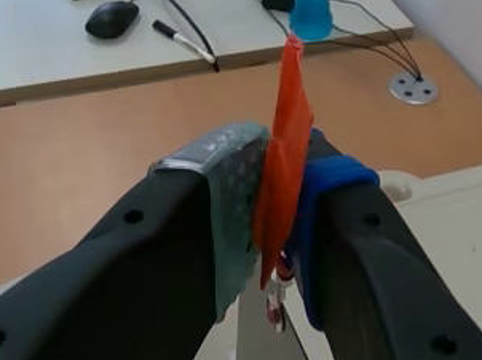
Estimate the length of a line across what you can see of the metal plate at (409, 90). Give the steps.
True size ≈ 7.5 cm
Opposite edges: (389, 84), (437, 96)
Size in pixels = √((437 − 389)² + (96 − 84)²) = 49 px
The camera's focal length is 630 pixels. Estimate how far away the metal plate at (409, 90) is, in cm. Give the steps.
Distance from the camera = focal length × true size / size in pixels = 630 × 7.5 / 49 = 96.4 cm
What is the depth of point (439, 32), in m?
1.05
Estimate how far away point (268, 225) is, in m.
0.12
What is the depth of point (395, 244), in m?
0.09
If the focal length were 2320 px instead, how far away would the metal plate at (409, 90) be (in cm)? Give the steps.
Distance from the camera = focal length × true size / size in pixels = 2320 × 7.5 / 49 = 355.1 cm
